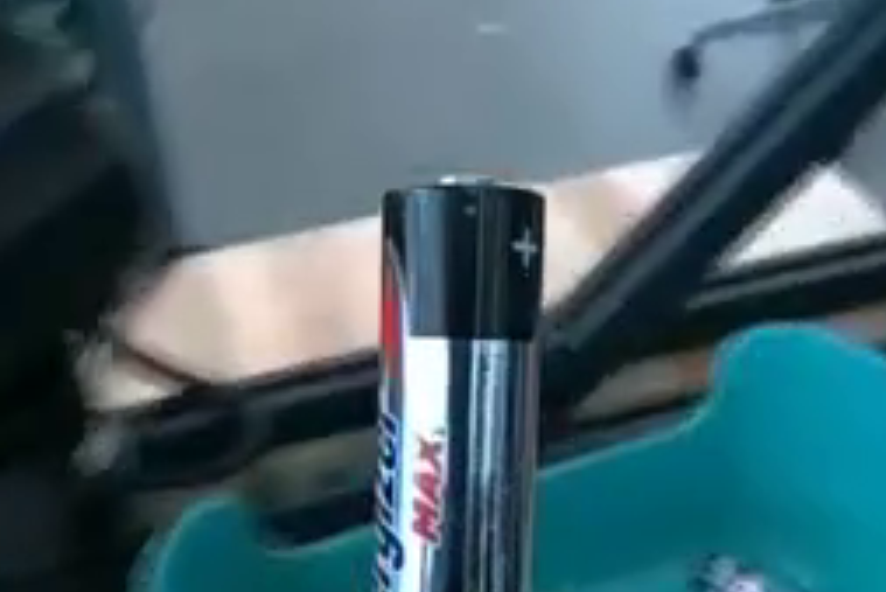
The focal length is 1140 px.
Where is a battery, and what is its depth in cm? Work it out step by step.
Location: (464, 225)
Edges: (379, 465), (533, 469)
Size in pixels = √((533 - 379)² + (469 - 465)²) = 154 px
Physical size ≈ 1.4 cm
Depth = focal length · physical size / size in pixels = 1140 · 1.4 / 154 = 10.4 cm
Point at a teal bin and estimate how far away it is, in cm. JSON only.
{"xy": [821, 474], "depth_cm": 31.5}
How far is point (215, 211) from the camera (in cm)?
207.8
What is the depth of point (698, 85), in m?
2.263
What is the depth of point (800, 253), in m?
0.421
